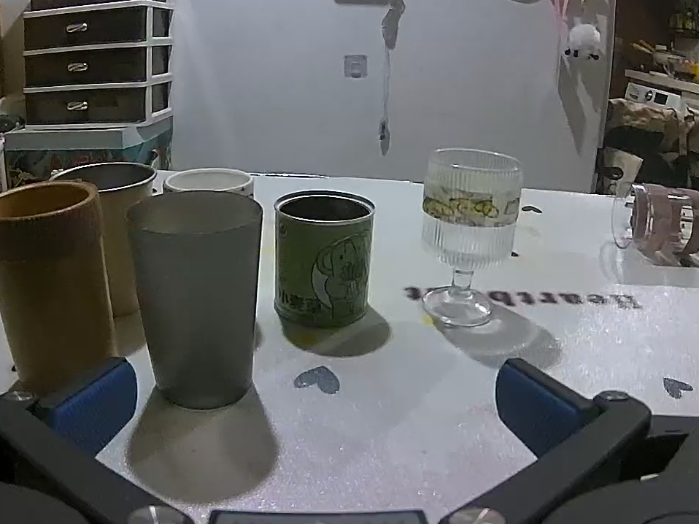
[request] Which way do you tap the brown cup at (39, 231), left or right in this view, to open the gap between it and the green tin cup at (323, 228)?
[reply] Left.
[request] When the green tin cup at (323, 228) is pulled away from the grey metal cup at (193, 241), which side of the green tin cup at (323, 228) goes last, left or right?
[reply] Left.
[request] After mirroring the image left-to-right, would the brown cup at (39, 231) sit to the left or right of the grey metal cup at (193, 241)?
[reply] Right.
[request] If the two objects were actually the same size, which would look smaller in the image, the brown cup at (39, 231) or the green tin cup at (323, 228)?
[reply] The green tin cup.
